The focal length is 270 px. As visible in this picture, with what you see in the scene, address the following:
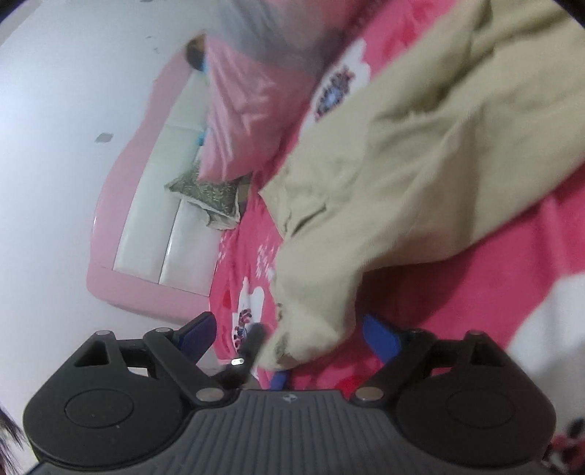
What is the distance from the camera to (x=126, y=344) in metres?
0.079

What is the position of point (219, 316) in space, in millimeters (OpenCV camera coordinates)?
(-208, 196, 795)

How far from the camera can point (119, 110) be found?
983 millimetres

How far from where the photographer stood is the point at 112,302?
87.6 centimetres

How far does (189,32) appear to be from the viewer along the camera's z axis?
1152 mm

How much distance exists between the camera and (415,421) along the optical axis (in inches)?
1.91

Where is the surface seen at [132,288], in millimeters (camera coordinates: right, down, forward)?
(-587, 137, 900)

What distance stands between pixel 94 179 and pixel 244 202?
0.722 metres

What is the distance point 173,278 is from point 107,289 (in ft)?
0.928

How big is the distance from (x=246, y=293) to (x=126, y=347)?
0.560 m

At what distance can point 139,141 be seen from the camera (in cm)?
97.2

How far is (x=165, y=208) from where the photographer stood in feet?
3.152

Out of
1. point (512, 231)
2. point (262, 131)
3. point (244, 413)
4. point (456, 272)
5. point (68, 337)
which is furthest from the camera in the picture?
point (68, 337)

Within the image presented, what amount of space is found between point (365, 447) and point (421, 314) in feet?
0.538

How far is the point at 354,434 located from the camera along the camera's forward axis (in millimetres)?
48

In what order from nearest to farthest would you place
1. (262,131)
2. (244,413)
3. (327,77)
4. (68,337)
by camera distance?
(244,413) → (327,77) → (262,131) → (68,337)

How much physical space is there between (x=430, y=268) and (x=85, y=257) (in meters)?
1.150

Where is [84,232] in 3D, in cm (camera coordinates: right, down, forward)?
(-83.1, -8.2, 88.2)

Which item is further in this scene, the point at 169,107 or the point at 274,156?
the point at 169,107

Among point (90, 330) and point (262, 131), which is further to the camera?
point (90, 330)

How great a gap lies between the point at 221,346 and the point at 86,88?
55.51 inches

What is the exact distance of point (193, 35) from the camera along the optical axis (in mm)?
1156

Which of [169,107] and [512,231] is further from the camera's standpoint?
[169,107]
